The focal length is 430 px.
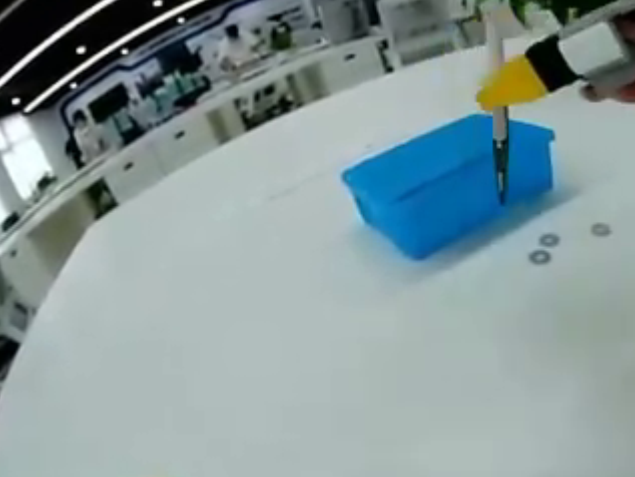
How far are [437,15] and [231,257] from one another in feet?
9.15

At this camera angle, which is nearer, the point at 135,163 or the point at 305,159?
the point at 305,159

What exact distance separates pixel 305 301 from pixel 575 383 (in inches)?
8.62

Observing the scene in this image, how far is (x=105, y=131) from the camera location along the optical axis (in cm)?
505.2

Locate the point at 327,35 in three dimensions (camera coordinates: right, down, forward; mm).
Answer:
(1, -1660, 3203)

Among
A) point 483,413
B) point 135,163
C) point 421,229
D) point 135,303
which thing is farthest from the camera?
point 135,163

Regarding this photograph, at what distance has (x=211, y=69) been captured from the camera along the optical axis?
5.11m

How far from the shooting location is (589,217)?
0.928 ft

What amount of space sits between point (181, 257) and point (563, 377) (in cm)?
47.8

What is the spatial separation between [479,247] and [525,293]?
68mm

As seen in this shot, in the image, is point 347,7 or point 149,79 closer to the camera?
point 347,7

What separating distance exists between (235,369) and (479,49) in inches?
43.19

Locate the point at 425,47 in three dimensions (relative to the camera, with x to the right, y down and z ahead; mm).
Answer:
(675, -1343, 2666)

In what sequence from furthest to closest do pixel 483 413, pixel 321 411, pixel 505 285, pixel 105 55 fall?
pixel 105 55 → pixel 505 285 → pixel 321 411 → pixel 483 413

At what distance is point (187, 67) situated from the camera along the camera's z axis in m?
5.06

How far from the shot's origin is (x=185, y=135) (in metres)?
2.60

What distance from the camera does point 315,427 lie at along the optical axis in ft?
0.76

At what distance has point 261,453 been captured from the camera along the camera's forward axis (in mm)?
233

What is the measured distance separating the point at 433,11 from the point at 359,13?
2.441 feet

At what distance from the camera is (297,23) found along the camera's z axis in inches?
197.95

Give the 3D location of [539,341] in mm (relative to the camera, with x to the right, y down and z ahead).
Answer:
(126, 58, 213)

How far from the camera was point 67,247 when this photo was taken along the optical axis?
3.09m

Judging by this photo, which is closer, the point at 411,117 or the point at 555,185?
the point at 555,185
